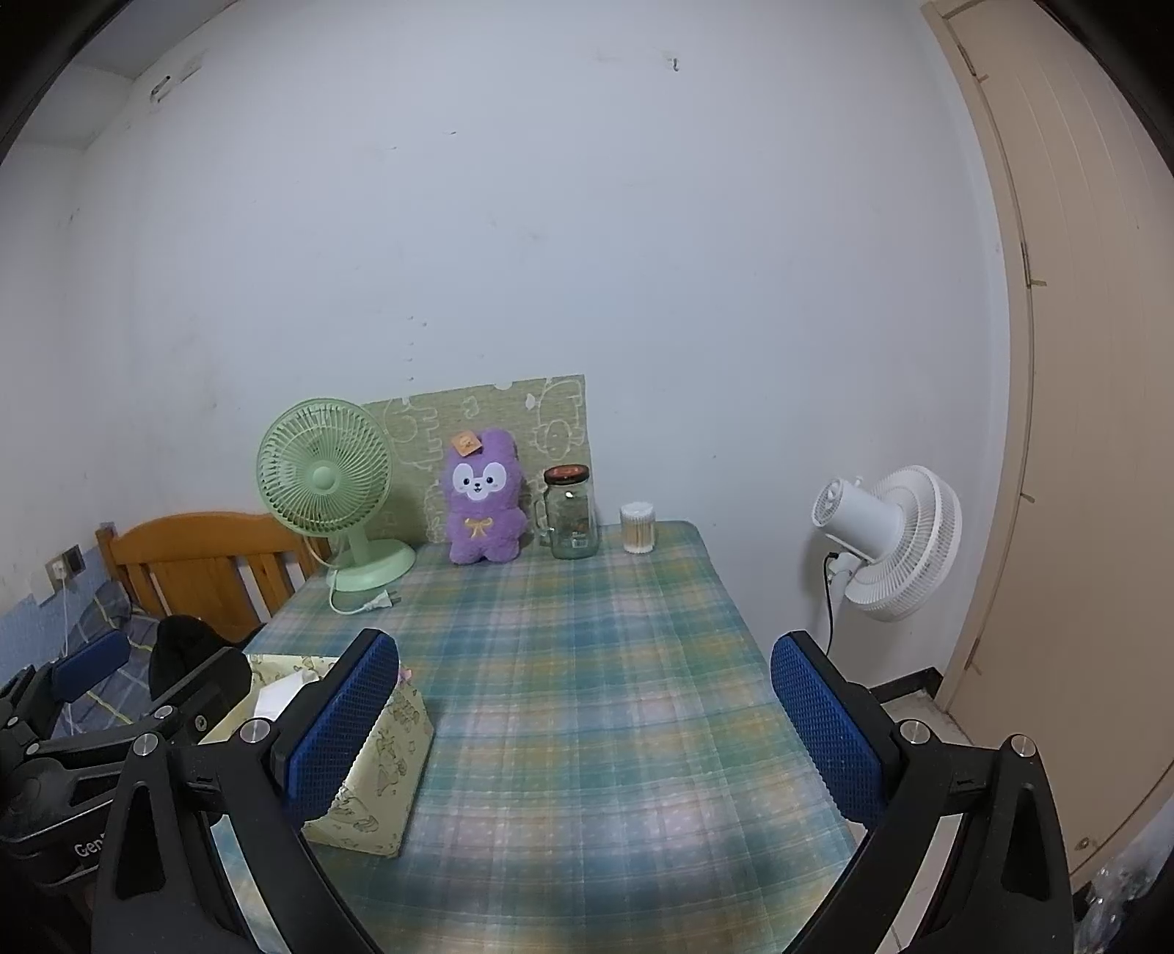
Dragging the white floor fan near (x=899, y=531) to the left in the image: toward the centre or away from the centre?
Toward the centre
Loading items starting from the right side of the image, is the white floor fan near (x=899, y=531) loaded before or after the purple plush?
Before
